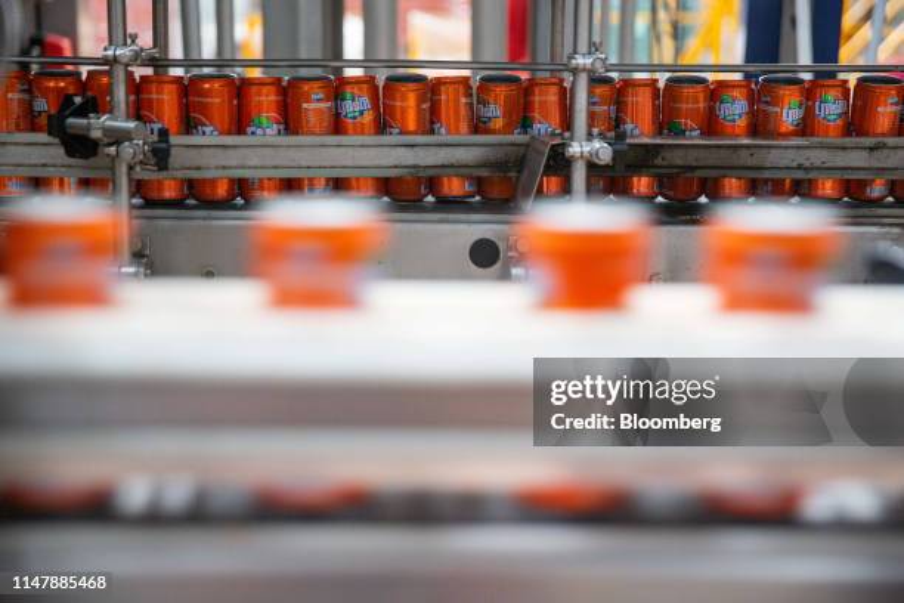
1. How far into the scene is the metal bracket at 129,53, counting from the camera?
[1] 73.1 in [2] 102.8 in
1
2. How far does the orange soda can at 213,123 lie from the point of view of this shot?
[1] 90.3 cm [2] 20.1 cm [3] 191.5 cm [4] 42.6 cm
3
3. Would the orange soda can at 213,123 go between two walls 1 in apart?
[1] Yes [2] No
2
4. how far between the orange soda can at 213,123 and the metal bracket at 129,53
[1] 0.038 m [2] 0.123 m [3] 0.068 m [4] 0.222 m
2
